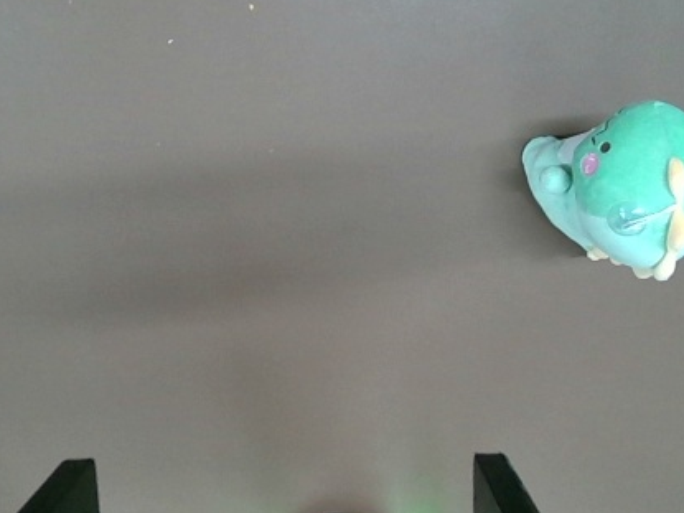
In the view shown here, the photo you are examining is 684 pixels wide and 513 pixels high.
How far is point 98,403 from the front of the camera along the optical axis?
0.707 meters

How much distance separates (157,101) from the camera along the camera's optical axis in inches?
23.79

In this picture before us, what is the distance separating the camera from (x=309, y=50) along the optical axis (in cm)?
58.8

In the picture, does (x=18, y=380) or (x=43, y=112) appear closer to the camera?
(x=43, y=112)

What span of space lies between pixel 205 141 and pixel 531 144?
0.313m

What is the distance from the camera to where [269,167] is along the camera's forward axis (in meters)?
0.623

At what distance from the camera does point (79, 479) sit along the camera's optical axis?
14.2 centimetres

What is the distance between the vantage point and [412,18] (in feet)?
1.899

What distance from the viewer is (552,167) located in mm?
534

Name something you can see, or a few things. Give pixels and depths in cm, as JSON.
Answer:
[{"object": "plush dinosaur", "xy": [627, 190], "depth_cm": 45.7}]

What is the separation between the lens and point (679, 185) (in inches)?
17.39

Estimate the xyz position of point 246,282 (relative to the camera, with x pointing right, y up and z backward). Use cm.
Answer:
(-9.9, -2.7, -66.1)

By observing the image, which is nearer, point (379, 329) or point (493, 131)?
point (493, 131)

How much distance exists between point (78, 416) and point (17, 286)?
0.533ft

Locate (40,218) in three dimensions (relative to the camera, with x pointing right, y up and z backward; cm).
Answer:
(-30.8, 3.9, -64.1)

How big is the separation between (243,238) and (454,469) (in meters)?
0.354

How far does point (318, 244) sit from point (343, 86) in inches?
6.24

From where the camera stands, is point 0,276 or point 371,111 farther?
point 0,276
